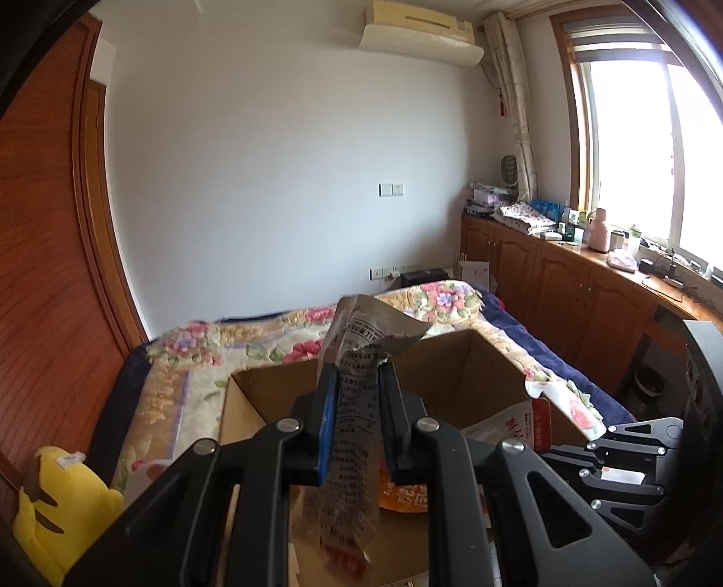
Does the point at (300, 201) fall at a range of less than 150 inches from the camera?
Yes

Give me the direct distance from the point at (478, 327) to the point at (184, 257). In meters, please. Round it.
About 1.75 meters

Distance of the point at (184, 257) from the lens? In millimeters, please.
About 1560 millimeters

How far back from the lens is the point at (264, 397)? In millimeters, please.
About 292 millimeters

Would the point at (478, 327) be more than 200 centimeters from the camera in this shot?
No

